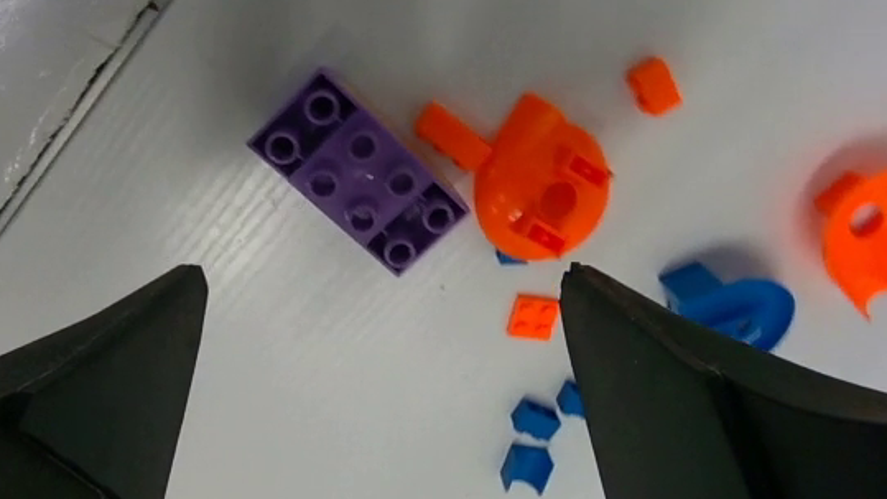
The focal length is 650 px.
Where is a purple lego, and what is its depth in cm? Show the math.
Pixel: (323, 142)
Edges: (285, 106), (431, 244)
Span in pixels = √((431 - 285)² + (244 - 106)²) = 201 px
Actual span ≈ 6.0 cm
Distance from the camera = focal length · actual span / span in pixels = 650 · 6.0 / 201 = 19.4 cm
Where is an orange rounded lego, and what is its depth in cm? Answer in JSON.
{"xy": [864, 208], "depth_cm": 22.3}
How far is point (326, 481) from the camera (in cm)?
25.4
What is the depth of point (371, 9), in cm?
19.2
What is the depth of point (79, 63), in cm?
18.6
